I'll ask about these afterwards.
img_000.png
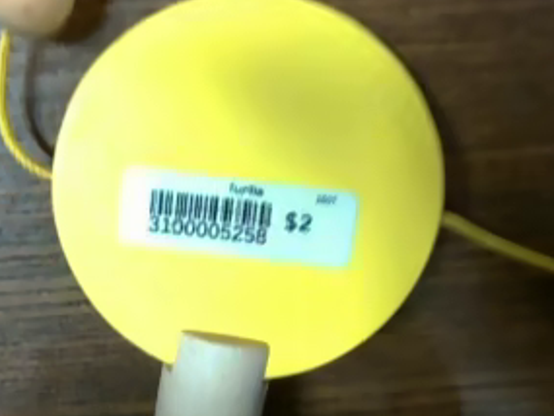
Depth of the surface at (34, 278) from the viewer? Close to 9.2 cm.
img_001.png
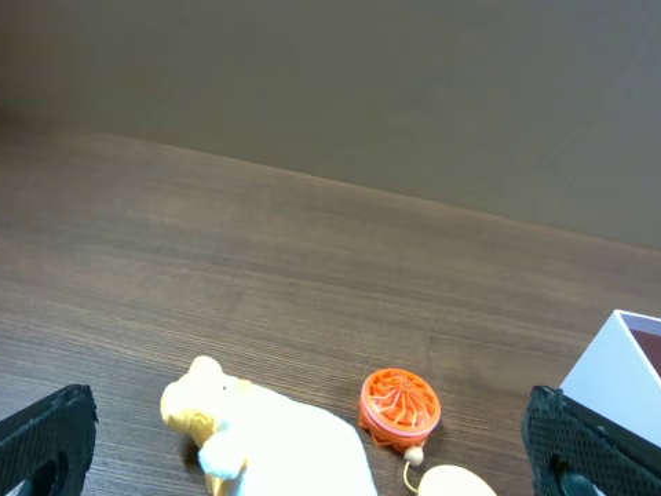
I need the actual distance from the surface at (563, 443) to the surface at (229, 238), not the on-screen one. Roughly 40.5 cm.
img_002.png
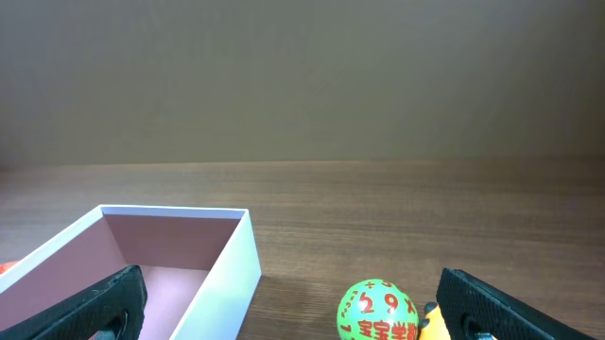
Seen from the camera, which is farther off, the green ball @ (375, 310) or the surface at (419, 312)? That would be the surface at (419, 312).
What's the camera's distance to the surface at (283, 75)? Close to 58.0 cm.
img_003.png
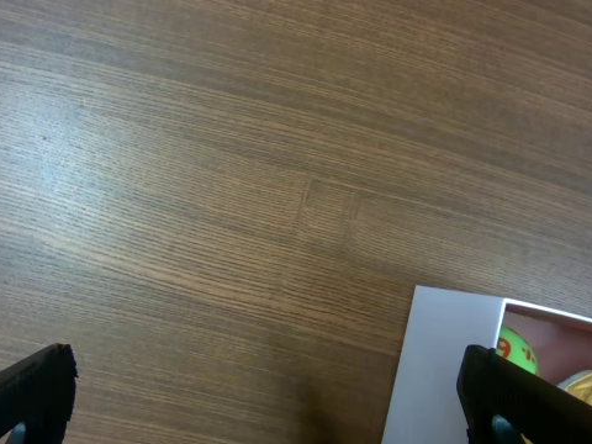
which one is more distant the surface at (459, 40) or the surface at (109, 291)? The surface at (459, 40) is farther.
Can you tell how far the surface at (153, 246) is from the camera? Its depth is about 26.2 cm.
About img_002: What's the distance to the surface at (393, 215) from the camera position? I'd estimate 44.6 cm.
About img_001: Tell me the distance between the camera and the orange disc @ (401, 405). Looks like 28.8 cm.
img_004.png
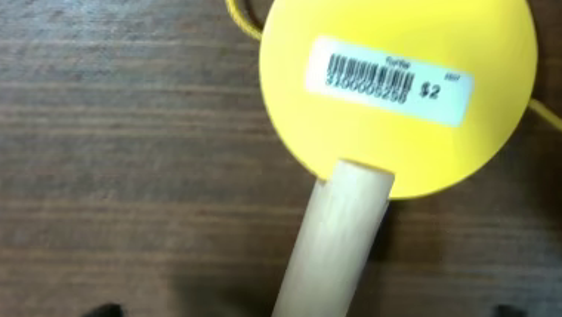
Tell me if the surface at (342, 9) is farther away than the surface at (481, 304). no
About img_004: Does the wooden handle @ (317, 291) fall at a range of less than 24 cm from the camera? yes
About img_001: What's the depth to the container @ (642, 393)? The camera is 25.9 cm from the container @ (642, 393).
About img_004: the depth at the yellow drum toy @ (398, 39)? Depth: 8.4 cm.
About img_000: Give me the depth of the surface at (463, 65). 9.0 cm, roughly.
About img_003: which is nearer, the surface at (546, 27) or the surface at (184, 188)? The surface at (184, 188) is nearer the lens.
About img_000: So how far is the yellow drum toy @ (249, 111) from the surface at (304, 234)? Approximately 1.7 cm.
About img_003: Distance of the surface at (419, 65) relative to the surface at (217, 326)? I'd say 24.2 cm.
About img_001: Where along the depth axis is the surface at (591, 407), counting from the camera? It's about 29.8 cm away.
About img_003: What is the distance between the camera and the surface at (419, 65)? Around 30.9 cm.
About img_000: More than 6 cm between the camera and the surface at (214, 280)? yes
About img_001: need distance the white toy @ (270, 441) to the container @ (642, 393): The distance is about 21.3 cm.
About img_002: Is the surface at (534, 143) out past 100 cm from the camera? no
